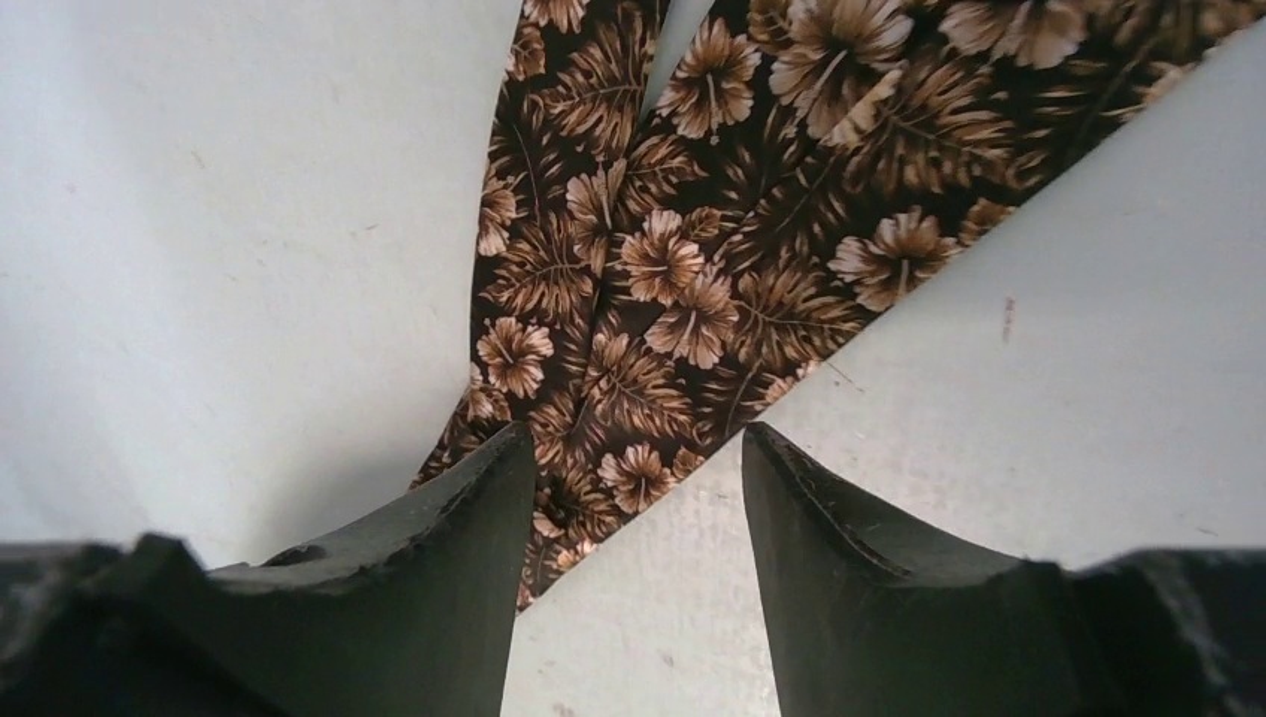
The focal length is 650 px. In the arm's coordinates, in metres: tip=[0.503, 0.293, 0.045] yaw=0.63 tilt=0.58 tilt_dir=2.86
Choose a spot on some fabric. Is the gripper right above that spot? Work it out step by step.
Fabric: at (709, 232)
Spot straight below the gripper: (671, 390)
Offset right in the image ~ 0.008 m
Offset up in the image ~ 0.042 m
Image right, in the arm's axes = (cos(yaw), sin(yaw)) = (cos(0.63), sin(0.63)) = (0.808, 0.589)
Image up, in the arm's axes = (-sin(yaw), cos(yaw)) = (-0.589, 0.808)
Move = offset right * image right + offset up * image up = 0.008 * (0.808, 0.589) + 0.042 * (-0.589, 0.808) = (-0.018, 0.039) m
Target = tip + move = (0.503, 0.293) + (-0.018, 0.039) = (0.485, 0.332) m
Length of the move = sqrt((-0.018)**2 + 0.039**2) = 0.043 m
Lined up (within 0.02 m)? 0.043 >= 0.02, so no
